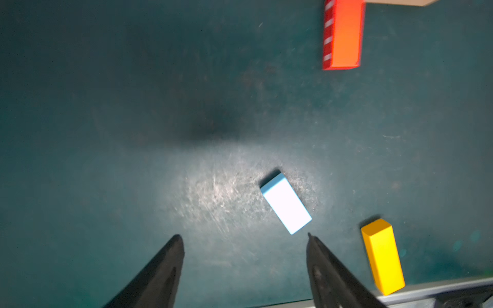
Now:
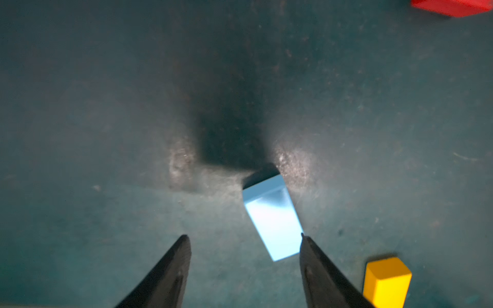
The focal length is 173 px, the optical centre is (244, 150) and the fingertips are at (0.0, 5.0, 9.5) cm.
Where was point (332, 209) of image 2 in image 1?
[321, 190]
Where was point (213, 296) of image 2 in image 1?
[254, 283]
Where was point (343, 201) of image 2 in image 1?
[327, 182]
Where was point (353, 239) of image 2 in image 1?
[343, 210]
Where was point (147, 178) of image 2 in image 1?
[199, 195]
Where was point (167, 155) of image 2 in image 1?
[211, 176]
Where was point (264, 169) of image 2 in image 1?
[270, 172]
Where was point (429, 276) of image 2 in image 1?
[412, 230]
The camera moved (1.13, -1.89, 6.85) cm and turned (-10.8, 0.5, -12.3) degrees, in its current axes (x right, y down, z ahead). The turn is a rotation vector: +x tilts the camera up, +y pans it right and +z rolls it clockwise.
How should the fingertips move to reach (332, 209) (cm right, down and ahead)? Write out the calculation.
Match in image 1: (321, 190)
Lens distortion: small
With the camera's turn undone = (321, 190) rotated by (10.8, -0.5, 12.3) degrees = (310, 171)
Parallax in y = 171 - 209 = -38 px
Pixels from centre = 171 - 150 = 21 px
Depth = (focal length * move down - pixels from centre * move ahead) / parallax = (173 * (-1.89) - 21 * 6.85) / (-38) = (-326.97 - 143.85) / (-38) = -470.82 / (-38) = 12.4 cm
Right of the camera ~ 6.3 cm
Down from the camera ~ 4.0 cm
From the fingertips = (right, down, depth) - fingertips = (6.3, 4.0, 12.4) - (0.0, 5.0, 9.5) = (6.3, -1.0, 2.9) cm
Between the fingers? no
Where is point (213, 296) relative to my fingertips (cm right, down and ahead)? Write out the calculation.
Match in image 1: (254, 283)
Lens distortion: small
With the camera's turn undone = (254, 283) rotated by (10.8, -0.5, 12.3) degrees = (229, 236)
Parallax in y = 236 - 296 = -60 px
Pixels from centre = 236 - 150 = 86 px
Depth = (focal length * move down - pixels from centre * move ahead) / parallax = (173 * (-1.89) - 86 * 6.85) / (-60) = (-326.97 - 589.1) / (-60) = -916.07 / (-60) = 15.3 cm
Right of the camera ~ -2.8 cm
Down from the camera ~ 12.2 cm
From the fingertips = (right, down, depth) - fingertips = (-2.8, 12.2, 15.3) - (0.0, 5.0, 9.5) = (-2.8, 7.2, 5.8) cm
Between the fingers? no
